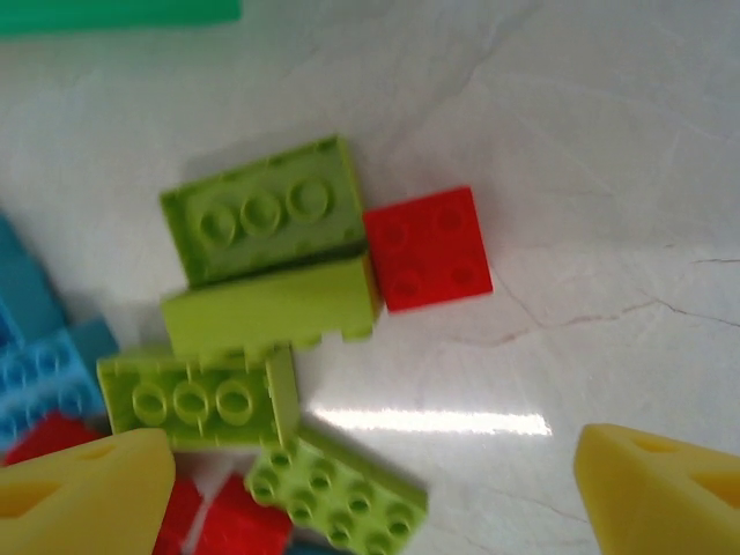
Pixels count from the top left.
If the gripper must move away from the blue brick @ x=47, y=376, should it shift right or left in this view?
right

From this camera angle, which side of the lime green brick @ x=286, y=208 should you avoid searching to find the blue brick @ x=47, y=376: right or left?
right

